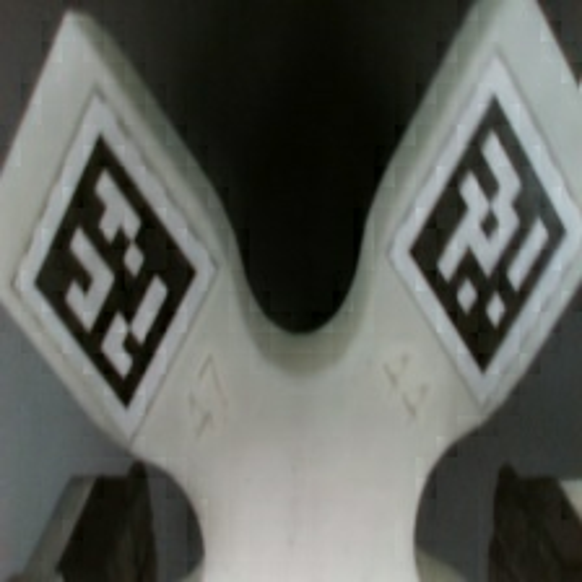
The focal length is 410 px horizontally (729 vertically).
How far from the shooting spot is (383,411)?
0.066m

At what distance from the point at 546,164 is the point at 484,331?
18mm

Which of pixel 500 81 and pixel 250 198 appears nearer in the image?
pixel 500 81

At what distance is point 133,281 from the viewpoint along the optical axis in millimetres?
63

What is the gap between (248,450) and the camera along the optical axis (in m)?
0.069

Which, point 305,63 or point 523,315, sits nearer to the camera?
point 523,315

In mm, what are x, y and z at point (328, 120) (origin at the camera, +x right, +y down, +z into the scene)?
(9, -24, 105)

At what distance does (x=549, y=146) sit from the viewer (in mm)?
66

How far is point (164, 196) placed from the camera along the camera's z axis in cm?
6.1

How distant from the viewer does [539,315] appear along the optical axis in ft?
0.230

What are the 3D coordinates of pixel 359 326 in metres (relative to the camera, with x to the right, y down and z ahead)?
(0.010, 0.003, 0.064)

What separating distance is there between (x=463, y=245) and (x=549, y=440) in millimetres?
75

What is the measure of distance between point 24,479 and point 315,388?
0.100 meters

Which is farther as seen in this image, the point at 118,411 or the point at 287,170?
the point at 287,170

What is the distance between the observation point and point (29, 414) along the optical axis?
0.116 m

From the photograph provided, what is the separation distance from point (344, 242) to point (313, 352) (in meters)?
0.042

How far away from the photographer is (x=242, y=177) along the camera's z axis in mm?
106

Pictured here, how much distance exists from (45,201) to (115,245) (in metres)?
0.011

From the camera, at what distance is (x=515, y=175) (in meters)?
0.067

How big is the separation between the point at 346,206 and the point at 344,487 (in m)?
0.050

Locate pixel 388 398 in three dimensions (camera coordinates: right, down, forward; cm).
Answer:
(1.5, 1.0, 6.5)
